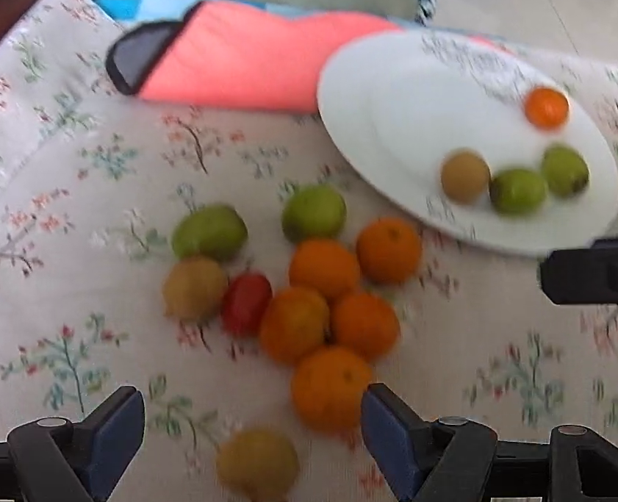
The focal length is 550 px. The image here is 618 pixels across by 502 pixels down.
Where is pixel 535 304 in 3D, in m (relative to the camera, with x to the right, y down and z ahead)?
(0.116, 0.027, 0.264)

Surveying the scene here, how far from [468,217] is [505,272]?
0.035 meters

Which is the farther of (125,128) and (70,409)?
(125,128)

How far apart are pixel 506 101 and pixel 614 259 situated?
243 mm

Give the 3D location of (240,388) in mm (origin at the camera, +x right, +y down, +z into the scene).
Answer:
(-28, 57, 222)

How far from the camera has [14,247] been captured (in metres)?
0.256

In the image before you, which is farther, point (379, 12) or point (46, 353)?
point (379, 12)

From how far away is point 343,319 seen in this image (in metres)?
0.224

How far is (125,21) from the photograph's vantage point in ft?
1.398

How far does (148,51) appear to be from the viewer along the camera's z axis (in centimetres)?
36.9

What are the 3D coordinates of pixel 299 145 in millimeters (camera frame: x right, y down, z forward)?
(-5, -63, 325)

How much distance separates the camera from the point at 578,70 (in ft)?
1.479

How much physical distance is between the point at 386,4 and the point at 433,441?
17.96 inches

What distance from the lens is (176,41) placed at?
1.076 ft

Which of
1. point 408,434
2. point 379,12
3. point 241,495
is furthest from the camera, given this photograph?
point 379,12

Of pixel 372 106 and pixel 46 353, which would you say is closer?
pixel 46 353

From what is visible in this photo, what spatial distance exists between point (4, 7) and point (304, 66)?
0.219 meters

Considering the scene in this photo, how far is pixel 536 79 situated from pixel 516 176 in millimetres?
147

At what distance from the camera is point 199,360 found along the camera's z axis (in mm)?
228

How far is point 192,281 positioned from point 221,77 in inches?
6.28

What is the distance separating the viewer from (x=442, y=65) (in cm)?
37.9

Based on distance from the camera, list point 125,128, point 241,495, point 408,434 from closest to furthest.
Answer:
point 408,434, point 241,495, point 125,128

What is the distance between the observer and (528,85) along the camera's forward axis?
0.378 metres
